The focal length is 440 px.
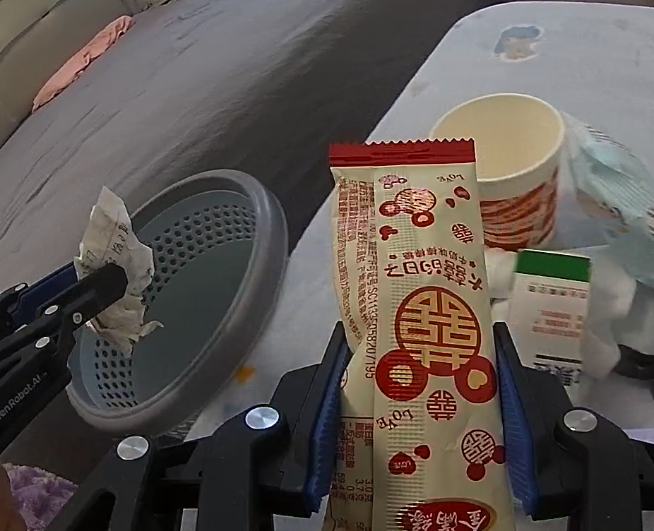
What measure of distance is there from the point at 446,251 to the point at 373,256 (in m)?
0.019

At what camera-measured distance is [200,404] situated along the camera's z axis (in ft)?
0.909

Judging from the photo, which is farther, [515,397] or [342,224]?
[342,224]

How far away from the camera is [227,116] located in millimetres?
545

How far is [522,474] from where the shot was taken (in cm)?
6.8

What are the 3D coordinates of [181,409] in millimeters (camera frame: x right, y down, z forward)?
(-102, 96, 273)

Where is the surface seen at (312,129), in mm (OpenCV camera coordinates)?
(-26, -203, 636)

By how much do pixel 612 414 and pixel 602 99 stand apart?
0.852 ft

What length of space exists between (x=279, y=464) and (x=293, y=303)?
22.5cm

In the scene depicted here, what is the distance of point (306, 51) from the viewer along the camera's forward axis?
59.8 centimetres

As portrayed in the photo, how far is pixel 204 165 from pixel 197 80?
0.179 m

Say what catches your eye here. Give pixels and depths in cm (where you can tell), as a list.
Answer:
- basket [199,294]: 52.1 cm
- pale blue packet [623,209]: 14.3 cm
- paper cup [506,174]

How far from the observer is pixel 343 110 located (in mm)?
669

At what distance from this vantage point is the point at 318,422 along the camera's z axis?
0.276 ft

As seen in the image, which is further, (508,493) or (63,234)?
(63,234)

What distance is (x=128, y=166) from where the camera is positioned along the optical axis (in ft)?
1.724

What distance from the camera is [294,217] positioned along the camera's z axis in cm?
64.8

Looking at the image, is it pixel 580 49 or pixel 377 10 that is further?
pixel 377 10
